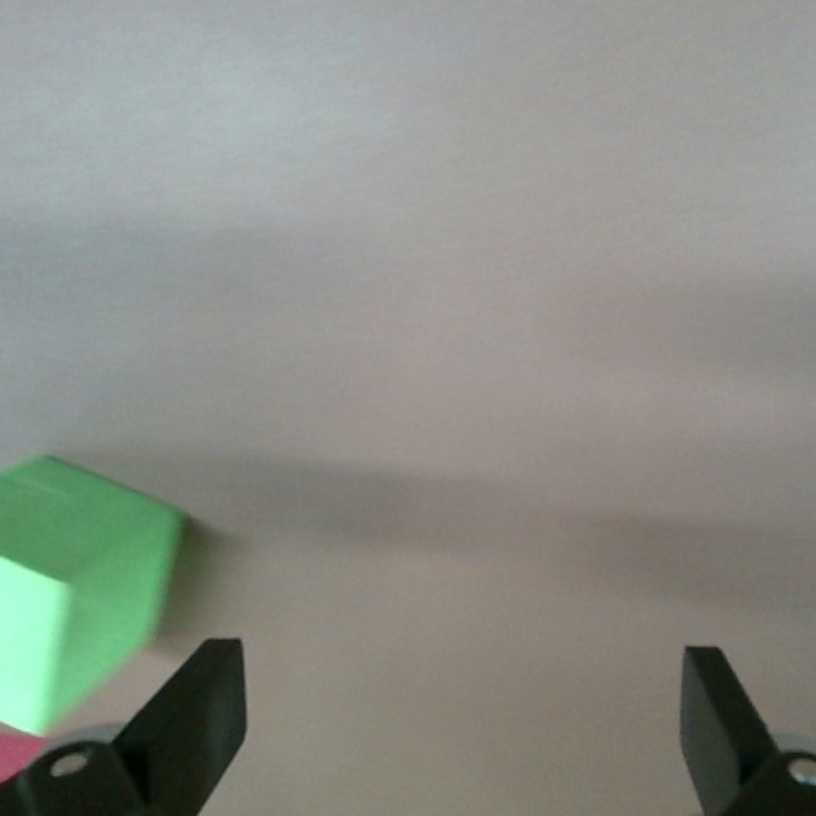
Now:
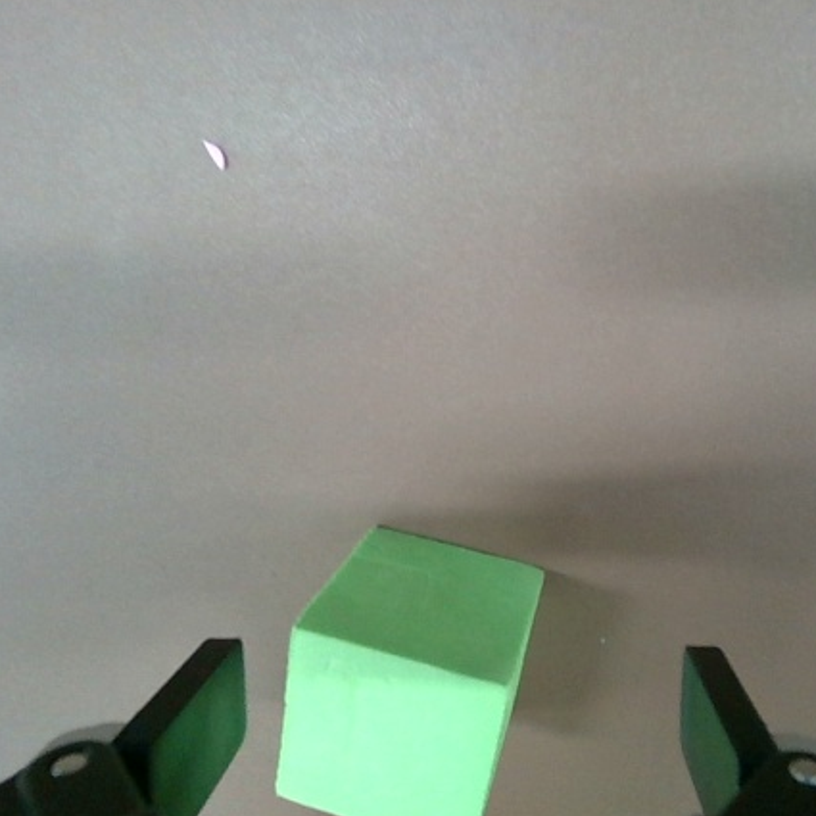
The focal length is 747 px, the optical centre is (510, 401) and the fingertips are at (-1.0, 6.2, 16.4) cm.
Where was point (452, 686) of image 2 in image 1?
[24, 579]
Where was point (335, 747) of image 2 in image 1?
out of view
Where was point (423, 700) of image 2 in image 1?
[0, 589]
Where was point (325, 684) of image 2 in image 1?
out of view
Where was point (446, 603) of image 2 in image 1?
[62, 520]
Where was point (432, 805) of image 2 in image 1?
[2, 684]
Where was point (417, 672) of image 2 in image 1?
out of view
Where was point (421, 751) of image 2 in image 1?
out of view
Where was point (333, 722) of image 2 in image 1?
out of view
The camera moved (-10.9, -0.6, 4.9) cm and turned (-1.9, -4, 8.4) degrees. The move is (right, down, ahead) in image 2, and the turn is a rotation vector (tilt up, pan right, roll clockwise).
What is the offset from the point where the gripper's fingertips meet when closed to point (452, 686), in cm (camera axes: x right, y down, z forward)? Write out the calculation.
Match in image 1: (24, 579)
Lens distortion: small
Without the rotation = (24, 579) rotated by (1.9, 4, -8.4) degrees = (126, 608)
Disparity in x = 126 - 452 = -326 px
Pixels from centre = 126 - 510 = -384 px
Depth = (focal length · move right - pixels from centre · move ahead) / disparity = (747 · (-10.9) - (-384) · 4.9) / (-326) = (-8142.3 - (-1881.6)) / (-326) = -6260.7 / (-326) = 19.2 cm
Right of the camera = (x - centre x) · depth / focal length = (452 - 510) · 19.2 / 747 = -1.5 cm
Down from the camera = (y - centre y) · depth / focal length = (686 - 401) · 19.2 / 747 = 7.3 cm
From the fingertips = (right, down, depth) - fingertips = (-1.5, 7.3, 19.2) - (-1.0, 6.2, 16.4) = (-0.5, 1.1, 2.8) cm
Is that point where the fingertips would close? no
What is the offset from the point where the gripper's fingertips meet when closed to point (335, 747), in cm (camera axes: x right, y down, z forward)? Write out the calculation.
Match in image 1: out of view, so can't triangulate
Estimated depth ≈ 20.2 cm
Right of the camera = (x - centre x) · depth / focal length = (335 - 510) · 20.2 / 747 = -4.7 cm
Down from the camera = (y - centre y) · depth / focal length = (747 - 401) · 20.2 / 747 = 9.4 cm
From the fingertips = (right, down, depth) - fingertips = (-4.7, 9.4, 20.2) - (-1.0, 6.2, 16.4) = (-3.7, 3.2, 3.8) cm
Is that point where the fingertips would close? no
